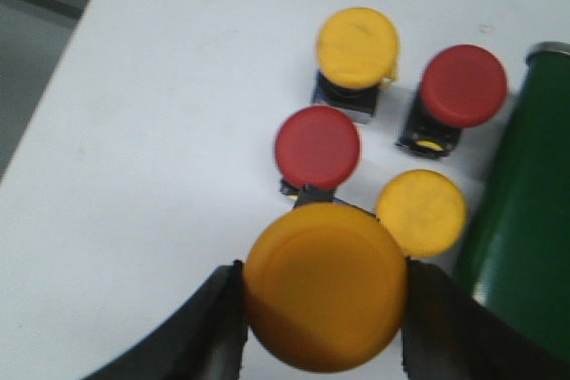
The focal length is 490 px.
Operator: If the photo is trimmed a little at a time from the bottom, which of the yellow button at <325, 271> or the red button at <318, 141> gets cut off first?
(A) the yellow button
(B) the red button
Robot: (A)
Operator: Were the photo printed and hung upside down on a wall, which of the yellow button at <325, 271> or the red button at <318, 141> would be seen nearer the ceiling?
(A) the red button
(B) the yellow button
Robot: (B)
